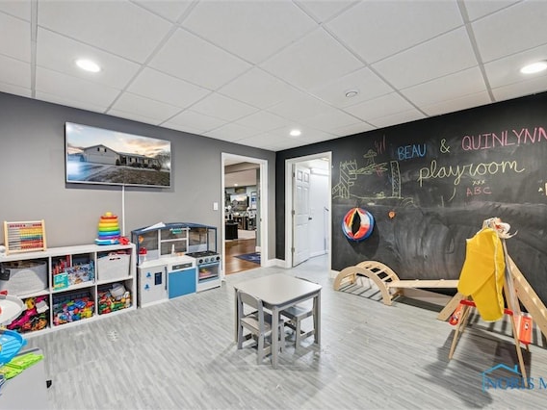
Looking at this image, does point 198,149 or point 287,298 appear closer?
point 287,298

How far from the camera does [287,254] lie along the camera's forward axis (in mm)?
5477

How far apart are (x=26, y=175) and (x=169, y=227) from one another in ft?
5.56

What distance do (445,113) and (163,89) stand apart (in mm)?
3457

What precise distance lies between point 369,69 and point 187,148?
301 centimetres

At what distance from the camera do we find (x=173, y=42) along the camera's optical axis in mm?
1899

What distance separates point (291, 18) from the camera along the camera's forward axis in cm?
166

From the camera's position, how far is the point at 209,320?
3.02 m

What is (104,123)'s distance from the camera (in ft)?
11.1

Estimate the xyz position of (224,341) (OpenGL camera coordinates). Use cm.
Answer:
(-48, -136, -256)

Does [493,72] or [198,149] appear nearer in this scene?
[493,72]

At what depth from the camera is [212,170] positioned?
454 centimetres

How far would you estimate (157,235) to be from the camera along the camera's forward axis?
3947 millimetres

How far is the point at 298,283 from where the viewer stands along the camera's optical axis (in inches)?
99.9

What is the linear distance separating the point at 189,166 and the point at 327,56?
9.57 ft

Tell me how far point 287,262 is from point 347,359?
3.24m

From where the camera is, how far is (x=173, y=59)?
6.92 feet

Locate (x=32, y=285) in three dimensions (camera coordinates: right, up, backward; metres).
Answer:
(-2.49, -0.83, -2.68)

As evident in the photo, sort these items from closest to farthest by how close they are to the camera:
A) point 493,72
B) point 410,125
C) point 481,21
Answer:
point 481,21 < point 493,72 < point 410,125

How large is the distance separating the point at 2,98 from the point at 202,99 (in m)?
2.07

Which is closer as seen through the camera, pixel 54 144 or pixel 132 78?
pixel 132 78

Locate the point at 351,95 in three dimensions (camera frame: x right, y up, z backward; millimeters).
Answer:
(856, 1190, -2781)

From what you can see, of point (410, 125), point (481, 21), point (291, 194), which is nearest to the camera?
point (481, 21)
